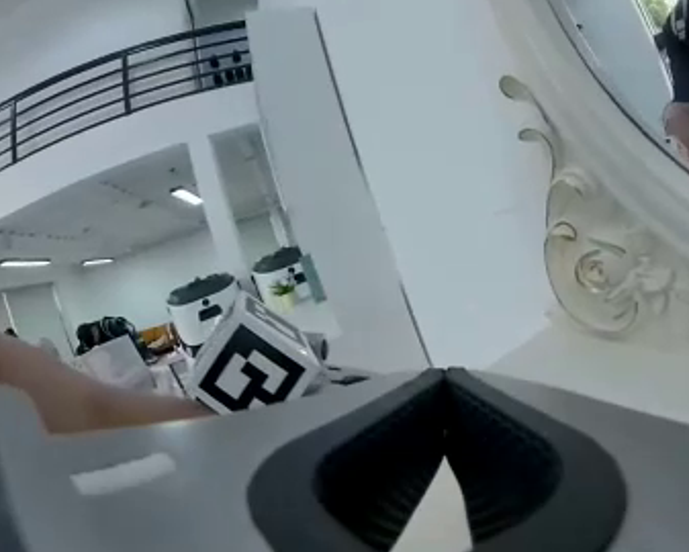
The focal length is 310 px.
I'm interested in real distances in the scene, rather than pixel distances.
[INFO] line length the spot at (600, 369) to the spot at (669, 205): 186 mm
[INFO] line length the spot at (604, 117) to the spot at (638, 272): 150 mm
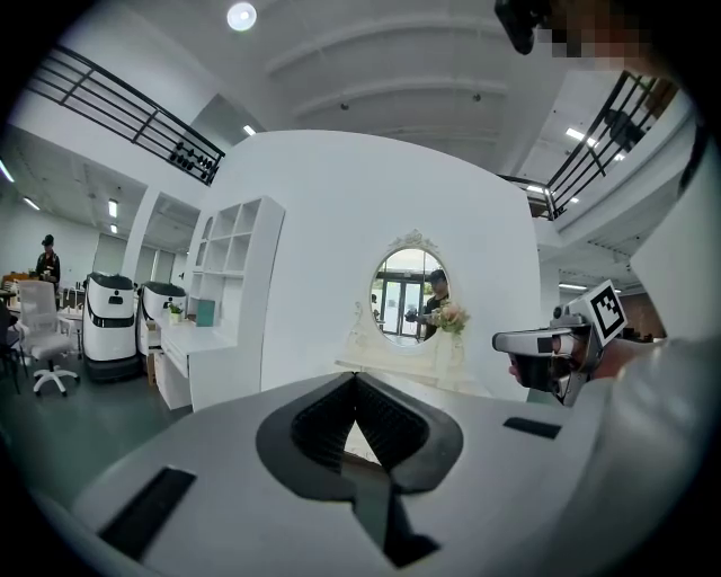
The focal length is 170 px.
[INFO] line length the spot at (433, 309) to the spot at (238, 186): 2639 mm
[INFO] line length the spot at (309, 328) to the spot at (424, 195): 1203 mm
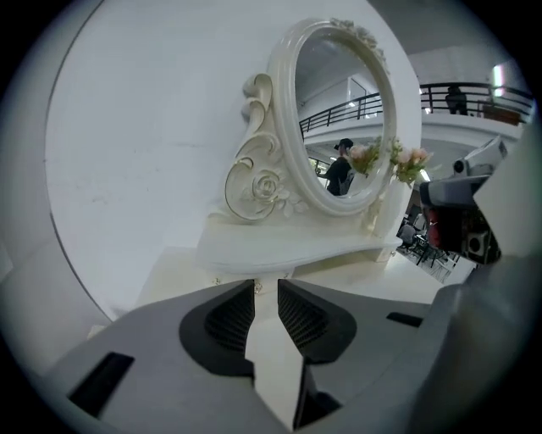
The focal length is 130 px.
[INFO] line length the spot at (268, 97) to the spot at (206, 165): 189 mm
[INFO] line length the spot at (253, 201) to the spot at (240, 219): 52 mm
